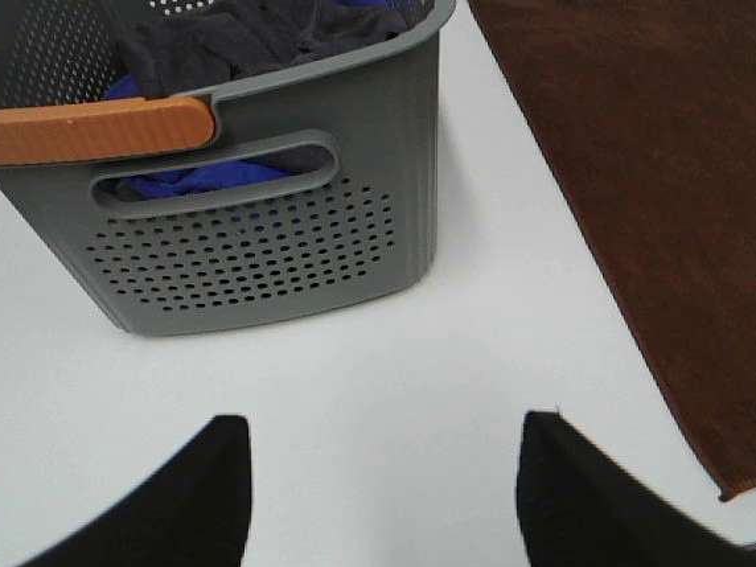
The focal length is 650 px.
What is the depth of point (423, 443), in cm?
38.1
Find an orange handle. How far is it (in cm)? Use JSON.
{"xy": [82, 130], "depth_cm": 27.8}
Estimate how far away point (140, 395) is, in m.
0.416
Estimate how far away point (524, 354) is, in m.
0.411
